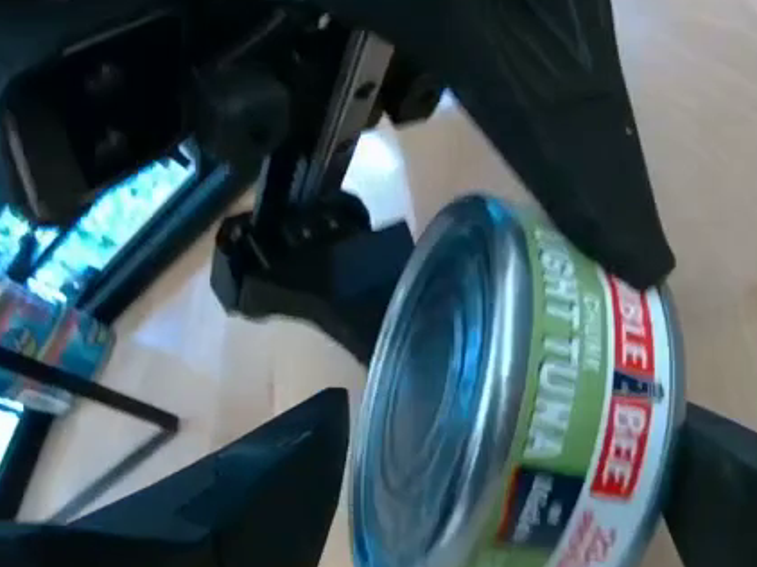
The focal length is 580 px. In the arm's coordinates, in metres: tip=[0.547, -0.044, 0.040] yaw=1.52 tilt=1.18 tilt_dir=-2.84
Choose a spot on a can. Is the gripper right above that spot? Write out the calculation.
Can: at (521, 418)
Going straight down, the gripper lands at: (619, 498)
Error right in the picture ~ 0.016 m, ignoring height (the point only appears left of the landing spot because of the viewpoint)
Error up in the picture ~ -0.014 m, ignoring height (the point only appears above the landing spot because of the viewpoint)
Picture right, in the arm's axes = (cos(yaw), sin(yaw)) = (cos(1.52), sin(1.52)) = (0.051, 0.999)
Picture up, in the arm's axes = (-sin(yaw), cos(yaw)) = (-0.999, 0.051)
Move = error right * picture right + error up * picture up = 0.016 * (0.051, 0.999) + (-0.014) * (-0.999, 0.051) = (0.015, 0.015) m
New position = tip + move = (0.547, -0.044) + (0.015, 0.015) = (0.562, -0.029) m
Length of the move = sqrt(0.015**2 + 0.015**2) = 0.021 m
Lined up (within 0.02 m)? 0.021 >= 0.02, so no
